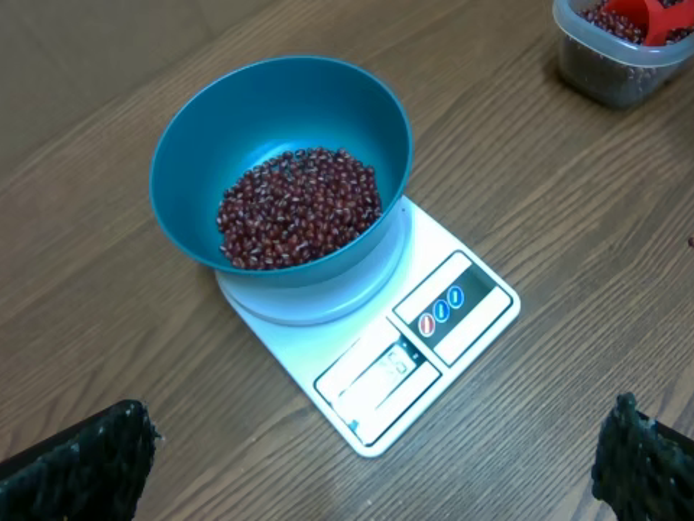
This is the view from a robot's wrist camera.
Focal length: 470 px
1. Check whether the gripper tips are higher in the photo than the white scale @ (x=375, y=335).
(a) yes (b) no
b
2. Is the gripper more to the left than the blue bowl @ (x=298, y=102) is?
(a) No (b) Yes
a
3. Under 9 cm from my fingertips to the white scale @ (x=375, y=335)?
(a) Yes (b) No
b
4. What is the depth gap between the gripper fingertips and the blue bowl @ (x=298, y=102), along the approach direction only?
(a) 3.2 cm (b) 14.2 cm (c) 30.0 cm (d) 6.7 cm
c
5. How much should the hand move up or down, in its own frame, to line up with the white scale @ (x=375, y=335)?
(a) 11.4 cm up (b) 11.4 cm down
b
